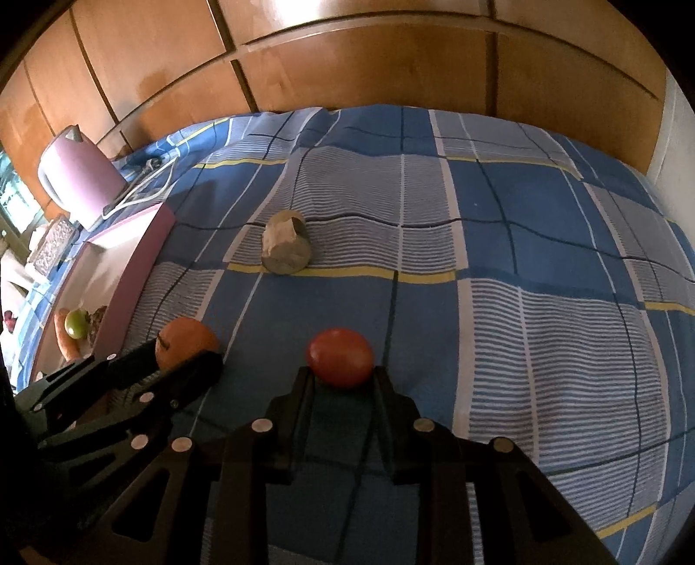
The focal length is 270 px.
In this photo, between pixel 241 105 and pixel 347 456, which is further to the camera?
pixel 241 105

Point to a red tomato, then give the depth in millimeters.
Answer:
(340, 357), 114 millimeters

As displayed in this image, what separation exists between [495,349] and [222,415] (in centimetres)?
14.9

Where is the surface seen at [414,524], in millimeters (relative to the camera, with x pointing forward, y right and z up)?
(82, 31, -95)

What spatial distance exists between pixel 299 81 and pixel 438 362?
43.6cm

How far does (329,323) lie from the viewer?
149 mm

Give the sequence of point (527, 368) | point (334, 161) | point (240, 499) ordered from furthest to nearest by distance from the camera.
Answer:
1. point (334, 161)
2. point (527, 368)
3. point (240, 499)

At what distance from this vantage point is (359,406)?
4.67 inches

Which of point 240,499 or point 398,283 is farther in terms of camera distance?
point 398,283

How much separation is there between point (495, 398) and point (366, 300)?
0.288 ft

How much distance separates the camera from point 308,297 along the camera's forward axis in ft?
0.53

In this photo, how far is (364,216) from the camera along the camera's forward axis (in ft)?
0.62

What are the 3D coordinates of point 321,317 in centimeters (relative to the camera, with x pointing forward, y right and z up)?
(15.2, -1.2, -0.8)

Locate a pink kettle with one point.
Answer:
(76, 178)

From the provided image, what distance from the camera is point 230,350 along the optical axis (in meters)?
0.15

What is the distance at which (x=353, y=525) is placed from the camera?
8.6cm

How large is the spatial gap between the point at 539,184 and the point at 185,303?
0.32 m

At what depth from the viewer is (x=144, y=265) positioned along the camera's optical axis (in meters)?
0.20

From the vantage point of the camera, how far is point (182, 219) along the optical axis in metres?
0.25
